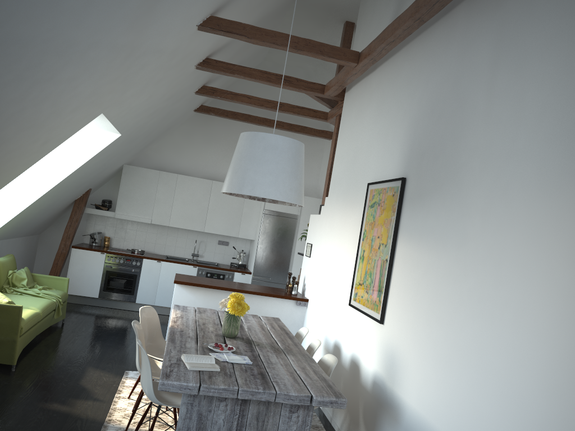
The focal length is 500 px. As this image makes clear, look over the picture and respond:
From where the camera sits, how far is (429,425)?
304cm

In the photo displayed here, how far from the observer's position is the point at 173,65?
5.32 meters

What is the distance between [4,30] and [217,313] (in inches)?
128

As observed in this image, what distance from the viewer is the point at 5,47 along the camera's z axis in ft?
8.89

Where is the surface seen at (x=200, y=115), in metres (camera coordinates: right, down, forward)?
(-1.58, -1.82, 9.04)

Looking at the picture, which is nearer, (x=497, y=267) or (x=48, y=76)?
(x=497, y=267)

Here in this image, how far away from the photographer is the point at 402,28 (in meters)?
4.01

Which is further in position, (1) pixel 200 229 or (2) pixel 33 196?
(1) pixel 200 229

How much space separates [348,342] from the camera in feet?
15.2

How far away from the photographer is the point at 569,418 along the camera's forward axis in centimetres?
203

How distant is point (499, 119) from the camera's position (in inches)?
113

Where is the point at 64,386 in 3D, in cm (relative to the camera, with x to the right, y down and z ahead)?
(-203, 155, 452)

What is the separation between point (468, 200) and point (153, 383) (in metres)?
2.59

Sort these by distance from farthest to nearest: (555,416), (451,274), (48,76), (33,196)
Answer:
(33,196)
(48,76)
(451,274)
(555,416)

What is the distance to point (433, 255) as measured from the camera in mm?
3346

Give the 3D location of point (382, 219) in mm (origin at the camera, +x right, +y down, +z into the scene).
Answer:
(813, 36, 4255)

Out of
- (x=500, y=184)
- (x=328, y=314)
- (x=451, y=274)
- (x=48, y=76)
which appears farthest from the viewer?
(x=328, y=314)

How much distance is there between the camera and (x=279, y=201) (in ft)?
14.6

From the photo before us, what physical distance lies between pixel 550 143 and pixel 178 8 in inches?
117

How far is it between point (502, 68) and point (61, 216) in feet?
25.1

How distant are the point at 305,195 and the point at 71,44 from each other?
647 centimetres

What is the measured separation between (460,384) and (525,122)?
148cm
